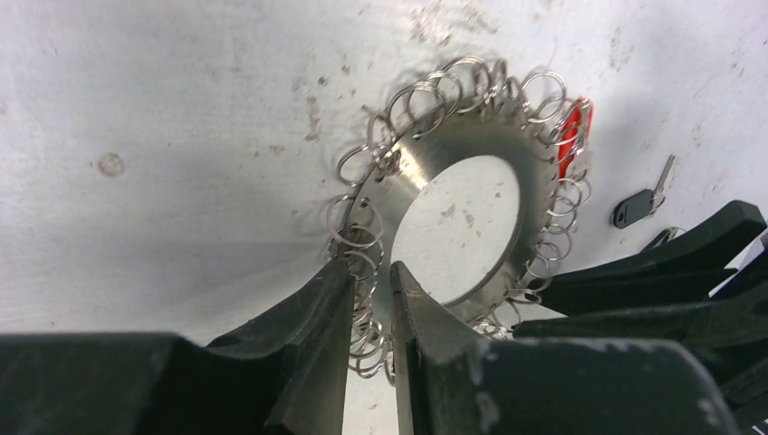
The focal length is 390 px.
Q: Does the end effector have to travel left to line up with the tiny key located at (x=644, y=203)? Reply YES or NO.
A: NO.
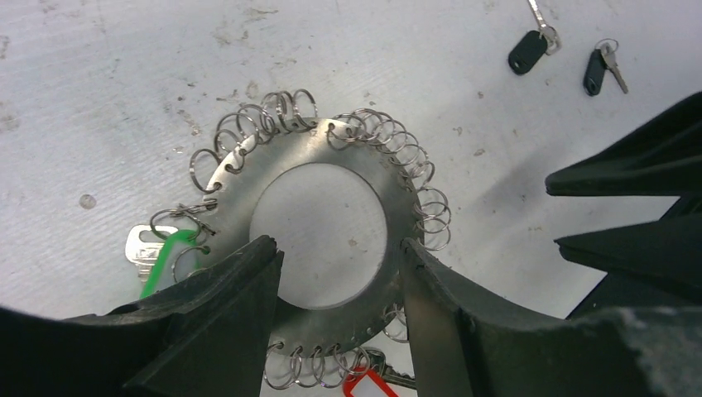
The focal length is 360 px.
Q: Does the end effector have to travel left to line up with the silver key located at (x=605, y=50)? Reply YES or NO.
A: NO.
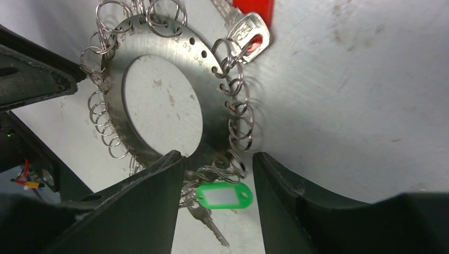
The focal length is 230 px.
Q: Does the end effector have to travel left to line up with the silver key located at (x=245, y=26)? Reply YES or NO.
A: NO.
